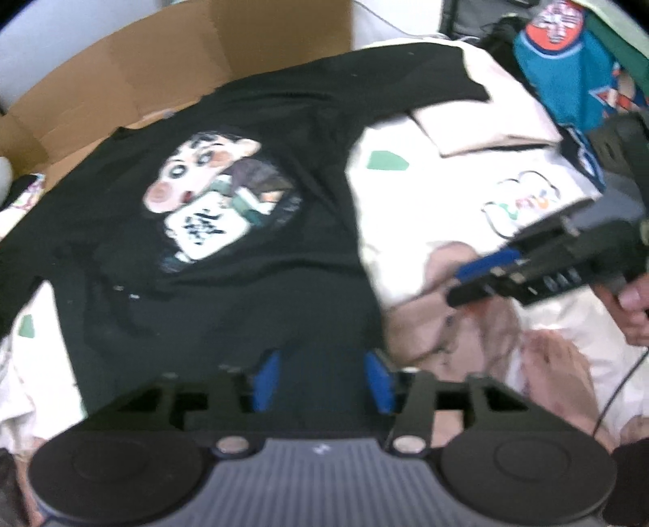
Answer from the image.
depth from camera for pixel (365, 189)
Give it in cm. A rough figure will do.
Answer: 32 cm
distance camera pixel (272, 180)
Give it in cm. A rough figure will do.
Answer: 32 cm
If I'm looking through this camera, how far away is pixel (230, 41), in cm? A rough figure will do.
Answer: 37 cm
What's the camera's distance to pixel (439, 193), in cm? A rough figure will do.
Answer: 31 cm
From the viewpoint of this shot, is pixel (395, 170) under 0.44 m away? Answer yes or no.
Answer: Yes
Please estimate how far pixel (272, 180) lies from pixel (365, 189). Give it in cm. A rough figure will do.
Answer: 10 cm
